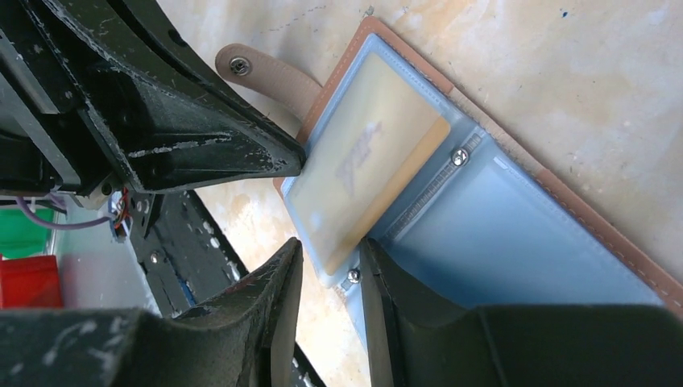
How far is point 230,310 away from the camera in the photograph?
2.95 inches

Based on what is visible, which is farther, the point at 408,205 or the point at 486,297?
the point at 408,205

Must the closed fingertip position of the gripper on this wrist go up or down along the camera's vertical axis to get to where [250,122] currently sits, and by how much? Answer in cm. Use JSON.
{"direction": "up", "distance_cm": 5.4}

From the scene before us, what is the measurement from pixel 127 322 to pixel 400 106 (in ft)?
0.403

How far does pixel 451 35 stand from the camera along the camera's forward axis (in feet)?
0.432

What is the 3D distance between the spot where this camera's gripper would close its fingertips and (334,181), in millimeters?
29

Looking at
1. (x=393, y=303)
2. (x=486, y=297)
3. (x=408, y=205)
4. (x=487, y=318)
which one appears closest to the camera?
(x=487, y=318)

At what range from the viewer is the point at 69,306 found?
1.929 feet

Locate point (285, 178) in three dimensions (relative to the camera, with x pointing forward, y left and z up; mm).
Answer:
(193, 31, 10)

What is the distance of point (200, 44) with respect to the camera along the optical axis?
0.276m

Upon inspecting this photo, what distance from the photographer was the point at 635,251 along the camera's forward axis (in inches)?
3.60

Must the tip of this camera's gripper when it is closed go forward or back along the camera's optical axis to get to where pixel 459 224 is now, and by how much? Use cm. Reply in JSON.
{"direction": "back", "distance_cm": 2.6}

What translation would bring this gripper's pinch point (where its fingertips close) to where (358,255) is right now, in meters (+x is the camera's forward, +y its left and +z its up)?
(0.005, -0.011, -0.006)

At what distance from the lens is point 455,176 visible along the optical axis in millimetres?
124

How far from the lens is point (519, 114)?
0.115m

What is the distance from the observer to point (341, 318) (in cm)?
17.1

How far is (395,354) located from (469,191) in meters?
0.072

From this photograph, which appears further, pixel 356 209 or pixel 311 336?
pixel 311 336

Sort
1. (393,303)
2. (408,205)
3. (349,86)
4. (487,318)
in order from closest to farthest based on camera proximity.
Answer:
(487,318)
(393,303)
(408,205)
(349,86)

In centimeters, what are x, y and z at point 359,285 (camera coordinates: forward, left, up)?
(15.9, -0.8, -4.1)

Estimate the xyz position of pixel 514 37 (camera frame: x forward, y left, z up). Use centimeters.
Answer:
(11.6, -5.8, 5.3)

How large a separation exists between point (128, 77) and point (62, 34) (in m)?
0.025

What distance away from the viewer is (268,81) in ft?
0.591

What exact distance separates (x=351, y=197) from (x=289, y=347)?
68 mm

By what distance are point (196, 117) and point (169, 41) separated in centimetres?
3.5

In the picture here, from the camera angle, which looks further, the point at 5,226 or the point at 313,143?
the point at 5,226
